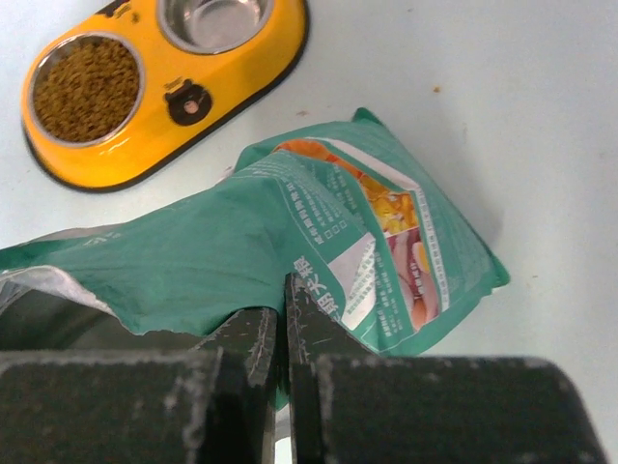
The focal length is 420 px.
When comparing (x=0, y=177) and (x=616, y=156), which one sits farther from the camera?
(x=0, y=177)

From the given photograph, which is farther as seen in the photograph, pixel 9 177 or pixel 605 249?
pixel 9 177

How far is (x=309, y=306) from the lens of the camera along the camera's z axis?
0.107 meters

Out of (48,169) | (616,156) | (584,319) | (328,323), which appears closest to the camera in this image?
(328,323)

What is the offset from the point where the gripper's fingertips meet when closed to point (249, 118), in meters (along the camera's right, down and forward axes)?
(-0.060, -0.149, 0.329)

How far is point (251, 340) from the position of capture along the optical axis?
0.278 feet

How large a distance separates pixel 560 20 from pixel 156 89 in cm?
45.5

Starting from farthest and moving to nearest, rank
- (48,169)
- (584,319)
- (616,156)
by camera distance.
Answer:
(48,169) > (616,156) > (584,319)

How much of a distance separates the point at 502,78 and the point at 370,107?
148mm

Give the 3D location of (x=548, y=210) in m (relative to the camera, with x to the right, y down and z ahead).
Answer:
(0.247, -0.022, 0.440)

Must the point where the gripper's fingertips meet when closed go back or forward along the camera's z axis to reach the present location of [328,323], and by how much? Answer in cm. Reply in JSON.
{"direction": "back", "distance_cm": 5.3}

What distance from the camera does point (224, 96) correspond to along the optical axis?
18.11 inches

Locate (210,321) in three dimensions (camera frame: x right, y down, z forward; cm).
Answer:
(-2.8, 2.5, 11.5)

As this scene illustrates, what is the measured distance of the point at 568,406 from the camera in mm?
34

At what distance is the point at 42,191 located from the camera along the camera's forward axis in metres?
0.476

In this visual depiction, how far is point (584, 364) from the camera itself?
1.349 ft

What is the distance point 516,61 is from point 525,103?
0.052 meters

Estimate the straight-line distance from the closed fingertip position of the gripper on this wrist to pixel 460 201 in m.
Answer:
0.346

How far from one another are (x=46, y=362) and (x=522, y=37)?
56.4cm

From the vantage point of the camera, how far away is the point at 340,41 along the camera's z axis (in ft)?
1.606

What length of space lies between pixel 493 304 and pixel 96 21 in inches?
21.02

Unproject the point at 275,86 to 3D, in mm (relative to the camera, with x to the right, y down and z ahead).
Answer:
(-39, -169, 482)

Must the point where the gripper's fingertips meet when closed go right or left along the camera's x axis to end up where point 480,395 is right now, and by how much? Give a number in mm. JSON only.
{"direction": "right", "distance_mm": 23}

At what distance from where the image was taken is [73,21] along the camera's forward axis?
517mm

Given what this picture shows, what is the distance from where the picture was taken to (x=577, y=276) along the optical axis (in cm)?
42.7

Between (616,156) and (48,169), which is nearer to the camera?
(616,156)
